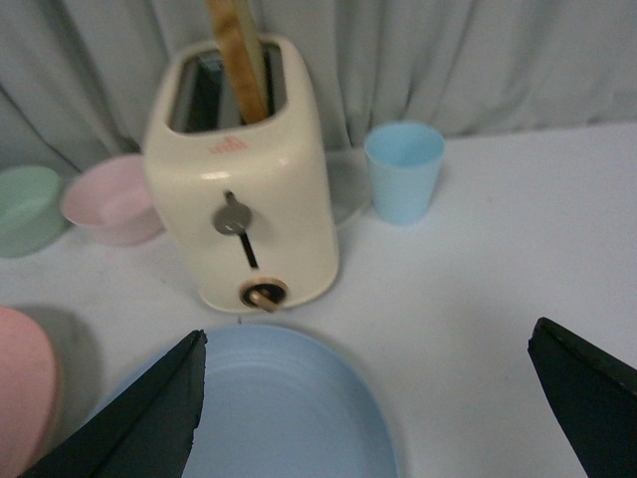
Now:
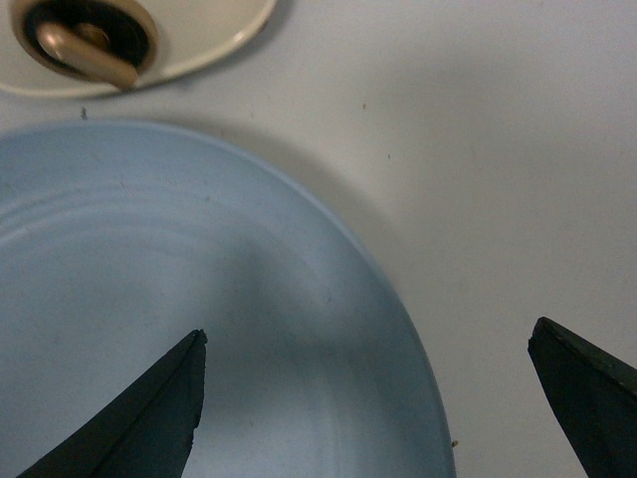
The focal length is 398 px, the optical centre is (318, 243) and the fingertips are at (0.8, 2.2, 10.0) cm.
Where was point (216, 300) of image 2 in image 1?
[296, 411]
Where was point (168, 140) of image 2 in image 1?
[285, 335]
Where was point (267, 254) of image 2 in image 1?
[323, 391]
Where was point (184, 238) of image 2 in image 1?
[284, 380]
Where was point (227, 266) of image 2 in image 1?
[303, 394]
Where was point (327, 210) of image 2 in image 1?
[352, 370]
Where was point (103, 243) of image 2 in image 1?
[245, 380]
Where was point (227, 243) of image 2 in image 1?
[303, 383]
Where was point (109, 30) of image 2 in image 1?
[271, 291]
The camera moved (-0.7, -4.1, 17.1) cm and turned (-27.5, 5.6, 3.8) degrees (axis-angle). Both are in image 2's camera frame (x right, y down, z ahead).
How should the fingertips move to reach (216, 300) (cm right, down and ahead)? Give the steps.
Match in image 1: (296, 411)
Lens distortion: small
With the camera's turn undone = (296, 411) rotated by (27.5, -5.6, -3.8) degrees = (263, 214)
Shift in y = 214 − 300 = -86 px
Pixels from centre = 214 − 243 = -29 px
Depth = (focal length × move down − pixels from centre × move ahead) / shift = (398 × (-4.1) − (-29) × 17.1) / (-86) = (-1631.8 − (-495.9)) / (-86) = -1135.9 / (-86) = 13.2 cm
Right of the camera = (x − centre x) × depth / focal length = (216 − 318) × 13.2 / 398 = -3.4 cm
Down from the camera = (y − centre y) × depth / focal length = (300 − 243) × 13.2 / 398 = 1.9 cm
Offset = (right, down, depth) − fingertips = (-3.4, 1.9, 13.2) − (0.8, 2.2, 10.0) = (-4.2, -0.3, 3.2) cm
If I closed now, would that point be between the fingertips? no
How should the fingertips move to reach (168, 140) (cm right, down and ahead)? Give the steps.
Match in image 1: (285, 335)
Lens distortion: small
With the camera's turn undone = (285, 335) rotated by (27.5, -5.6, -3.8) degrees = (244, 144)
Shift in x = 244 − 168 = 76 px
Pixels from centre = 244 − 318 = -74 px
Depth = (focal length × move right − pixels from centre × move ahead) / shift = (398 × (-0.7) − (-74) × 17.1) / 76 = (-278.6 − (-1265.4)) / 76 = 986.8 / 76 = 13.0 cm
Right of the camera = (x − centre x) × depth / focal length = (168 − 318) × 13.0 / 398 = -4.9 cm
Down from the camera = (y − centre y) × depth / focal length = (140 − 243) × 13.0 / 398 = -3.4 cm
Offset = (right, down, depth) − fingertips = (-4.9, -3.4, 13.0) − (0.8, 2.2, 10.0) = (-5.7, -5.6, 3.0) cm
If I closed now, would that point be between the fingertips? no
